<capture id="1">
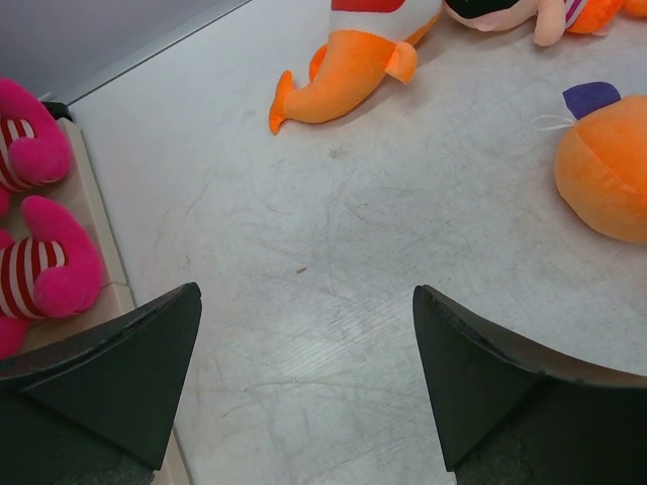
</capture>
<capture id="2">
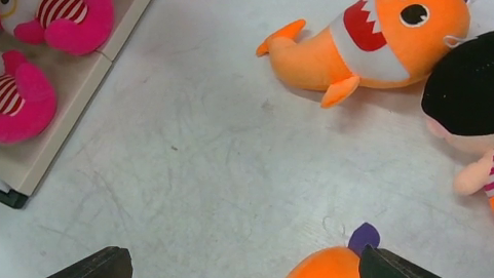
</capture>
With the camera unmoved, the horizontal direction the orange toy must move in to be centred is left.
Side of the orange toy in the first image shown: right.
